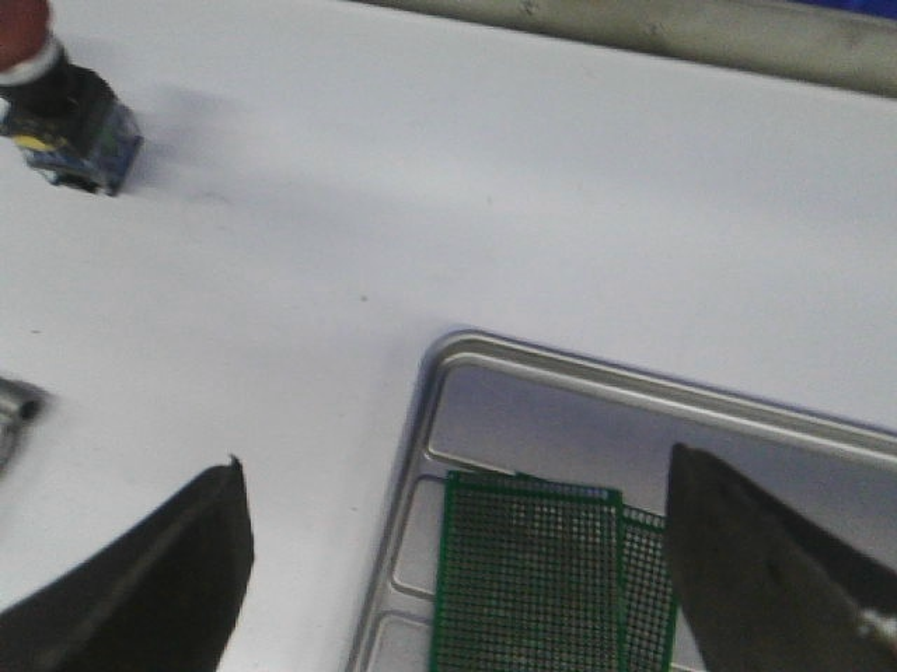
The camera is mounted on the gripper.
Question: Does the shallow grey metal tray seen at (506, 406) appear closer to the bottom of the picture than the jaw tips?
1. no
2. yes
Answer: 1. no

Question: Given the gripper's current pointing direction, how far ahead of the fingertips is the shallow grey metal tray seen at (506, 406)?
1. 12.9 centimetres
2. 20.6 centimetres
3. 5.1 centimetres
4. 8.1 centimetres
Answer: 1. 12.9 centimetres

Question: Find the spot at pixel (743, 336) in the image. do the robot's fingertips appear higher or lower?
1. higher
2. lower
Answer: 2. lower

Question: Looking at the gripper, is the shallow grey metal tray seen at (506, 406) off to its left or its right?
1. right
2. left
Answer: 1. right

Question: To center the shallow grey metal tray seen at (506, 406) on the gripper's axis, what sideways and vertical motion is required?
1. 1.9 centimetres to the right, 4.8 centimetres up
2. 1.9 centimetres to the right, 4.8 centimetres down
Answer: 2. 1.9 centimetres to the right, 4.8 centimetres down

